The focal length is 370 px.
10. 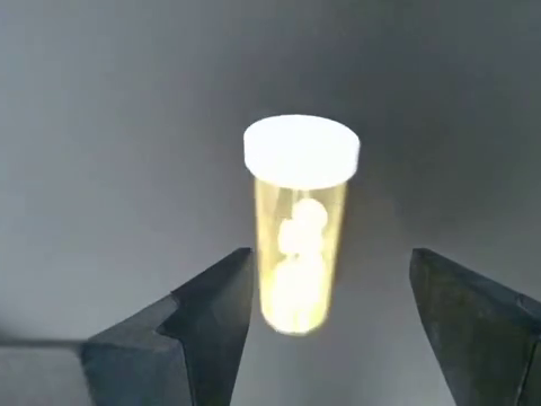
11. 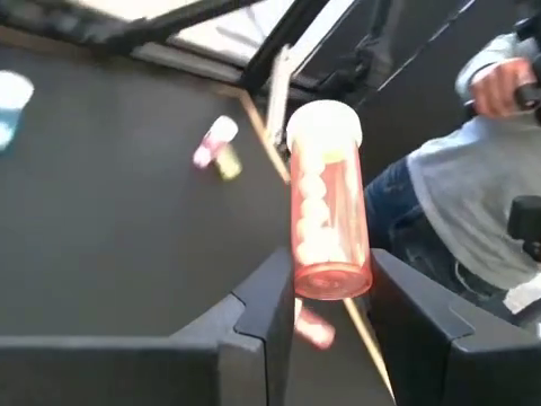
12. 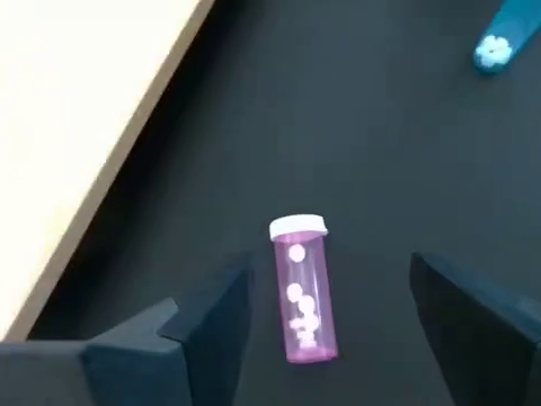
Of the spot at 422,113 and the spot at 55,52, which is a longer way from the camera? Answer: The spot at 422,113.
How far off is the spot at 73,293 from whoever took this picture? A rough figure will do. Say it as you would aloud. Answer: Seven inches.
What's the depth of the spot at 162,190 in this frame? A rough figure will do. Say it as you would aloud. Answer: Eight inches.
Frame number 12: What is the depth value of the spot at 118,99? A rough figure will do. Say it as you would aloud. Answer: Seven inches.
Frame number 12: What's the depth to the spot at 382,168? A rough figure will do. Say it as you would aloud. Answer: Eight inches.
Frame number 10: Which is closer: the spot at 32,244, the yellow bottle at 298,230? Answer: The yellow bottle at 298,230.
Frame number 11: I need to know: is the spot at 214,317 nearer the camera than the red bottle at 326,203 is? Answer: Yes.
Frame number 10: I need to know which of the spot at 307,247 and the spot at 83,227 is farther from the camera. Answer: The spot at 83,227.
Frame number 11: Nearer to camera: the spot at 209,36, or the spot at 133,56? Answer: The spot at 133,56.
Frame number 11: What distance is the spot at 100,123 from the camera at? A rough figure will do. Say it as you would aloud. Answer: Sixteen inches.
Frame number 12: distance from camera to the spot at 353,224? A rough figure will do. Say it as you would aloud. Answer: Eight inches.
